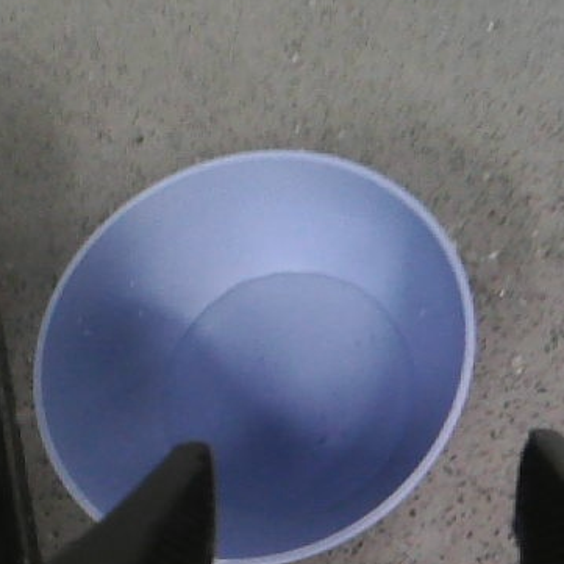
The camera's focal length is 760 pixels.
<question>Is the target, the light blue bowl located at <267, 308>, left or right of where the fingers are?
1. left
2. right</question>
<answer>1. left</answer>
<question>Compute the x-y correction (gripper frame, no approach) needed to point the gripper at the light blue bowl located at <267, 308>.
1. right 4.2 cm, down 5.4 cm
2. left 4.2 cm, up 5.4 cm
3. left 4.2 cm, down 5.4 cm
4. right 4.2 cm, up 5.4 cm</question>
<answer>3. left 4.2 cm, down 5.4 cm</answer>
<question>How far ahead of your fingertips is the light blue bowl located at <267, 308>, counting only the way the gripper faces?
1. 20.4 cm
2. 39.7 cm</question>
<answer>1. 20.4 cm</answer>
